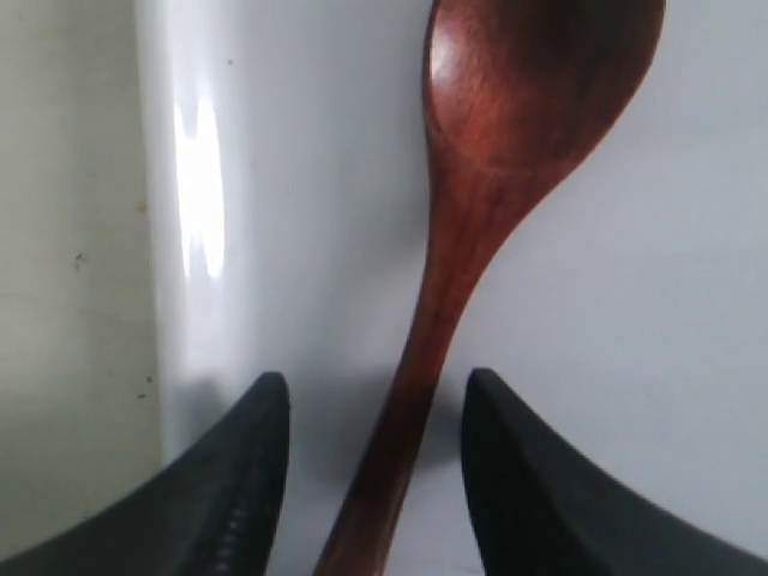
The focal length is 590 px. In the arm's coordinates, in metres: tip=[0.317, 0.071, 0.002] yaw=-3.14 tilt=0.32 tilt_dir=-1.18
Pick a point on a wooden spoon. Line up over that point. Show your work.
Wooden spoon: at (527, 107)
Spot straight below the gripper: (381, 415)
Gap right in the image ≈ 0.027 m
Gap up in the image ≈ 0.064 m
Image right, in the arm's axes = (cos(yaw), sin(yaw)) = (cos(-3.14), sin(-3.14)) = (-1.000, -0.002)
Image up, in the arm's axes = (-sin(yaw), cos(yaw)) = (0.002, -1.000)
Move = gap right * image right + gap up * image up = 0.027 * (-1.000, -0.002) + 0.064 * (0.002, -1.000) = (-0.027, -0.064) m
Goal = tip + move = (0.317, 0.071) + (-0.027, -0.064) = (0.290, 0.007) m
Distance to move = sqrt((-0.027)^2 + (-0.064)^2) = 0.069 m
Lined up already (within 0.02 m)? 0.069 >= 0.02, so no
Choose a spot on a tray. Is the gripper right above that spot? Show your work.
Tray: at (288, 180)
Spot straight below the gripper: (381, 415)
Gap right in the image ≈ -0.023 m
Gap up in the image ≈ 0.049 m
Image right, in the arm's axes = (cos(yaw), sin(yaw)) = (cos(-3.14), sin(-3.14)) = (-1.000, -0.002)
Image up, in the arm's axes = (-sin(yaw), cos(yaw)) = (0.002, -1.000)
Move = gap right * image right + gap up * image up = -0.023 * (-1.000, -0.002) + 0.049 * (0.002, -1.000) = (0.023, -0.049) m
Goal = tip + move = (0.317, 0.071) + (0.023, -0.049) = (0.340, 0.022) m
Distance to move = sqrt(0.023^2 + (-0.049)^2) = 0.054 m
Lined up (within 0.02 m)? 0.054 >= 0.02, so no
